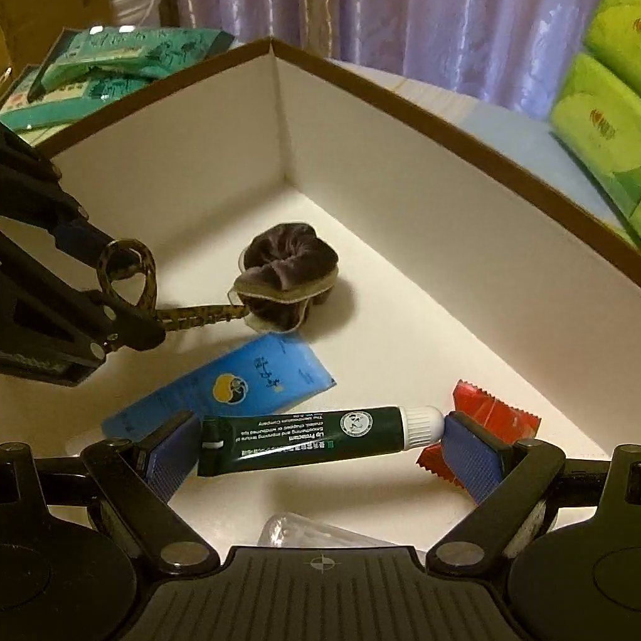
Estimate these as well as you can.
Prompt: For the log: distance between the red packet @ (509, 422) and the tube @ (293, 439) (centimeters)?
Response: It's about 12.5 centimeters.

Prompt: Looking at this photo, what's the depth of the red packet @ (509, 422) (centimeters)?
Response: It's roughly 20.6 centimeters from the lens.

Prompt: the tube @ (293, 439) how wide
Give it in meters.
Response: Around 0.014 meters across.

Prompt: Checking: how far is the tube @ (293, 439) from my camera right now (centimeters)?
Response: Maybe 12.9 centimeters.

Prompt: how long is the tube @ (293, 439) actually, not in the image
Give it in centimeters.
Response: close to 7.0 centimeters

